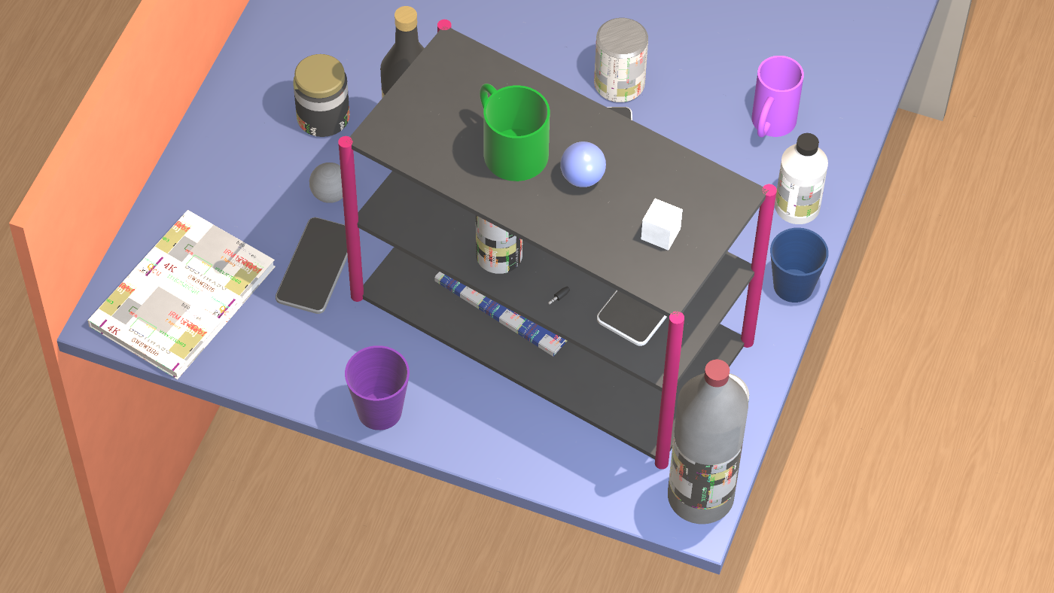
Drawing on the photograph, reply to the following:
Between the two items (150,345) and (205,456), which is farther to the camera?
(205,456)

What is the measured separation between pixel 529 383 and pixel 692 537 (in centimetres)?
31.1

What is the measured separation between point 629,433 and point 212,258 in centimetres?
63.1

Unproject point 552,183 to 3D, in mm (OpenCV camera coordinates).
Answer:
(32, -141, 3364)

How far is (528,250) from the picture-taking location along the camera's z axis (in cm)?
351.8

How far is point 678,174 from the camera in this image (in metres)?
3.375

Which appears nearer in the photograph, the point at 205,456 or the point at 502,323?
the point at 502,323

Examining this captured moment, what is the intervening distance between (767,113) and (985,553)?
38.23 inches

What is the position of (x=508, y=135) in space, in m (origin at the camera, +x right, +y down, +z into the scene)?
(-0.023, -0.197, 3.293)

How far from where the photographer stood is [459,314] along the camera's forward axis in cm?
366.7

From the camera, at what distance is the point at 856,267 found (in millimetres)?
4647

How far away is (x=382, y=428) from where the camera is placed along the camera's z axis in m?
3.572

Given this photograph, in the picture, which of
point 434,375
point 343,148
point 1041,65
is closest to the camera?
point 343,148

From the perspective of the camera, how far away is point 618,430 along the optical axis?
11.709 ft

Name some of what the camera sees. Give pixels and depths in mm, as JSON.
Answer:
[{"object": "cup", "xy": [378, 385], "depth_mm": 3593}, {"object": "phone", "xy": [314, 266], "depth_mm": 3710}]

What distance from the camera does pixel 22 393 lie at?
4.490 m

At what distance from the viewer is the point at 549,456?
3.557 metres

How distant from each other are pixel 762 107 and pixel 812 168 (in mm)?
174
